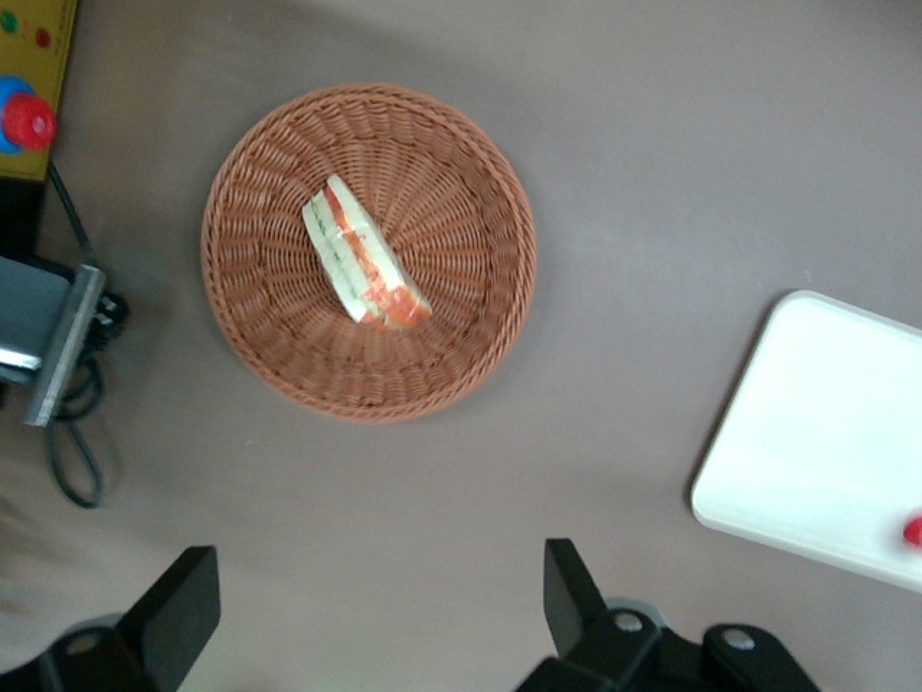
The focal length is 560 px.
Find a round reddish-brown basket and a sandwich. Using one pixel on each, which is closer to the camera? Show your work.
Round reddish-brown basket: at (260, 333), depth ≈ 52.0 cm
Sandwich: at (363, 270), depth ≈ 43.4 cm
Depths: 43.4 < 52.0
Answer: sandwich
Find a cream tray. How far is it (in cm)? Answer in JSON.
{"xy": [821, 449], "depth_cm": 60.9}
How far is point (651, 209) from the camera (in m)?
0.548
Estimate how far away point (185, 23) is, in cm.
49.5
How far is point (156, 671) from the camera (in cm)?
11.1
